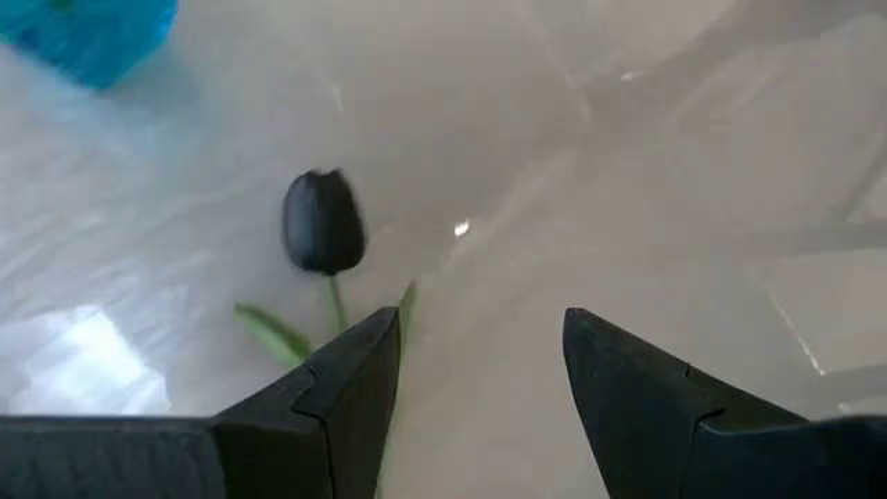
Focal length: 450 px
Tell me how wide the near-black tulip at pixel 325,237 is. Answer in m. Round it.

I'd estimate 0.03 metres.

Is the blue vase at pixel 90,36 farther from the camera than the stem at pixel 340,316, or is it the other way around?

The stem lies farther out.

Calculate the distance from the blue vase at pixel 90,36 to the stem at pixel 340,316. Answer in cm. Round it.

Around 14 centimetres, point to point.

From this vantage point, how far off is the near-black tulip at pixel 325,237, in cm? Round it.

I'd estimate 19 centimetres.

